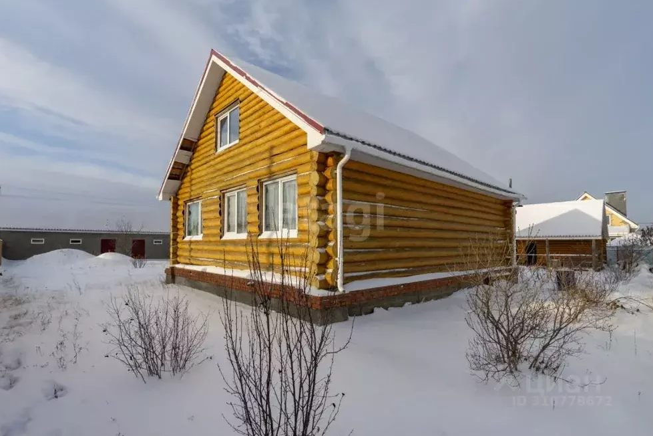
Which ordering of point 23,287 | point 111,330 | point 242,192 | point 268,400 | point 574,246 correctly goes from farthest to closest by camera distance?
point 574,246, point 23,287, point 242,192, point 111,330, point 268,400

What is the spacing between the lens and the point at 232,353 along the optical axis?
5.19 m

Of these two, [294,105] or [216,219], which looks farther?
[216,219]

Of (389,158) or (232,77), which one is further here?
(232,77)

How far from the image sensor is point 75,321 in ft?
24.6

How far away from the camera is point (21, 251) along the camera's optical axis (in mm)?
30071

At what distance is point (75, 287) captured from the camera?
12.8m

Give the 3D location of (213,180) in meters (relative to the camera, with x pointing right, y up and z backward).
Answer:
(-3.48, 1.17, -10.98)

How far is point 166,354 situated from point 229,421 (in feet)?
6.54

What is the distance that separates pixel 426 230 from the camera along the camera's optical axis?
9327mm

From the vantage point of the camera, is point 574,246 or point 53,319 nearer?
point 53,319

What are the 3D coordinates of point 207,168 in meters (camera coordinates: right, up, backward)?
(-3.83, 1.59, -11.47)

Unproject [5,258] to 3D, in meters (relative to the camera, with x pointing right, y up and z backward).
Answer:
(-26.37, -3.30, -29.35)

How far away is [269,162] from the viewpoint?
27.5 feet

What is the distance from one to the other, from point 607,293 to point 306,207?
23.4 ft

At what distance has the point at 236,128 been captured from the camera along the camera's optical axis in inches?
405

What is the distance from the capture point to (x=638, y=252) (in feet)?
73.0

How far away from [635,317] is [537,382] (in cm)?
510

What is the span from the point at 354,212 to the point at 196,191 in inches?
275

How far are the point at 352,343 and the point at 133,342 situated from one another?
137 inches

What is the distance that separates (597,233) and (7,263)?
41.0 meters

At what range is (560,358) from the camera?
4691 mm

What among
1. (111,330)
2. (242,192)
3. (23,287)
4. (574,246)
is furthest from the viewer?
(574,246)
